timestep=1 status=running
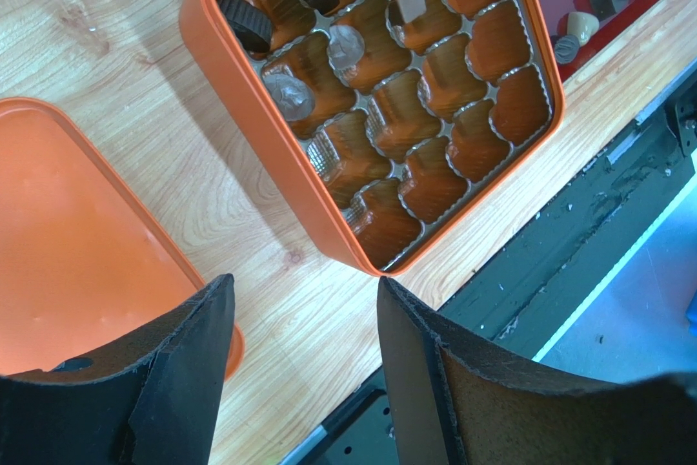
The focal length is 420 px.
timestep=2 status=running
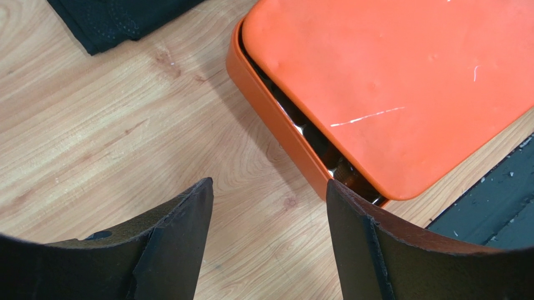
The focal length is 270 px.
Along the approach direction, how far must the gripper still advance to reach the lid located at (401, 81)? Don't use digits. Eighty-nine millimetres.
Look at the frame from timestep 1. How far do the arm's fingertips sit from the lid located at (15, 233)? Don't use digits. One hundred fifty-four millimetres.
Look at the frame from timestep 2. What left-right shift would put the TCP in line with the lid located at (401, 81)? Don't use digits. Ninety-seven millimetres to the right.
